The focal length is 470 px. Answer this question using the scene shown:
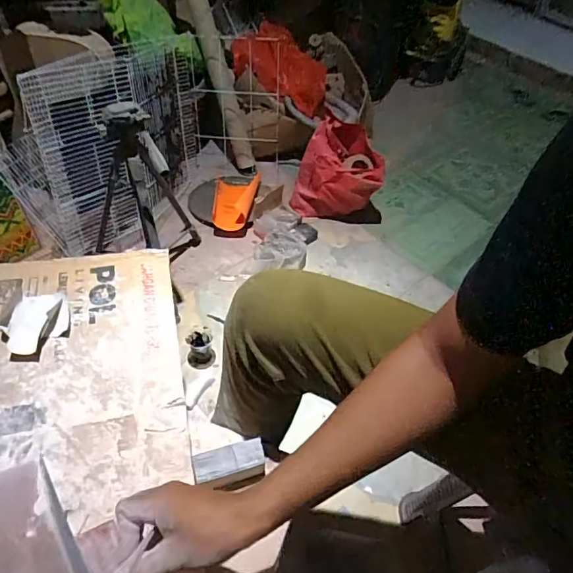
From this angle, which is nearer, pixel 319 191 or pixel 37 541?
pixel 37 541

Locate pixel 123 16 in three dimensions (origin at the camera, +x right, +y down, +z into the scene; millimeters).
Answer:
(-498, -826, 1426)

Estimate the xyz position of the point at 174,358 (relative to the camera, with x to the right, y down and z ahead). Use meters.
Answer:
(-0.166, 0.107, 0.695)

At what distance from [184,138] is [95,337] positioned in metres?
0.99

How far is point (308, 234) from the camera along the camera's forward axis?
1.48 m

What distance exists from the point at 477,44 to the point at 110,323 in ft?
7.36

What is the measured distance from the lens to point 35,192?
4.104ft

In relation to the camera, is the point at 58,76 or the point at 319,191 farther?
the point at 319,191

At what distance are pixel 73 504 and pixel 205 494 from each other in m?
0.24

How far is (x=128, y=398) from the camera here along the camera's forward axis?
0.65 metres

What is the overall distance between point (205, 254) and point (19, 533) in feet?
4.00

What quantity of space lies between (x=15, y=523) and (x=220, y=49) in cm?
152.4

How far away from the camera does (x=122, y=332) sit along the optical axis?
71.6 centimetres

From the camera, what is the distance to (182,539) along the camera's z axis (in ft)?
1.31

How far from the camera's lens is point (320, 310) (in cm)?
50.7

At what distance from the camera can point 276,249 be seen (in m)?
1.33

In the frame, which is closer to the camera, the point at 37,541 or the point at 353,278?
the point at 37,541

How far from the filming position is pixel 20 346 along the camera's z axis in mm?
664

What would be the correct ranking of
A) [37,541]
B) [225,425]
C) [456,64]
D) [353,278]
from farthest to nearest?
[456,64] → [353,278] → [225,425] → [37,541]

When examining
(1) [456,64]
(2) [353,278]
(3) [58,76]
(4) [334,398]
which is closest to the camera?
(4) [334,398]

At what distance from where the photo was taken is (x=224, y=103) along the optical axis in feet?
5.01

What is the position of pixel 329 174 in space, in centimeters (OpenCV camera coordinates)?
(13.2, -34.2, 143.0)

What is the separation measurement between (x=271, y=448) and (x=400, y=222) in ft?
3.68
